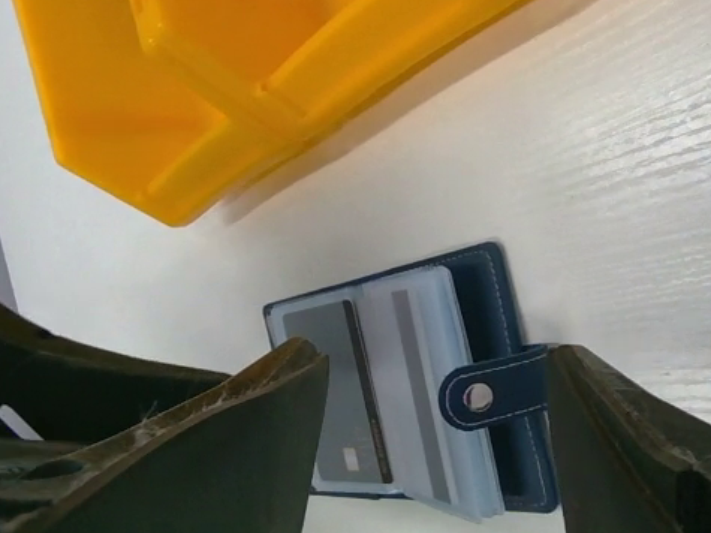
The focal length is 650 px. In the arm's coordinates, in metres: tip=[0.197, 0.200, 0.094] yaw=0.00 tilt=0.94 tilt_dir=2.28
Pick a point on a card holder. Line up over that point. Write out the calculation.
Card holder: at (494, 388)
Going straight down, the gripper lands at: (613, 294)
Error right in the picture ≈ -0.026 m
Error up in the picture ≈ -0.032 m
Picture right, in the arm's axes = (cos(yaw), sin(yaw)) = (cos(0.00), sin(0.00)) = (1.000, 0.000)
Picture up, in the arm's axes = (-sin(yaw), cos(yaw)) = (0.000, 1.000)
Move = error right × picture right + error up × picture up = -0.026 × (1.000, 0.000) + (-0.032) × (0.000, 1.000) = (-0.026, -0.032) m
Goal = tip + move = (0.197, 0.200) + (-0.026, -0.032) = (0.171, 0.168) m
Length of the move = √((-0.026)² + (-0.032)²) = 0.041 m
Lined up before moving (within 0.02 m)? 0.041 ≥ 0.02, so no
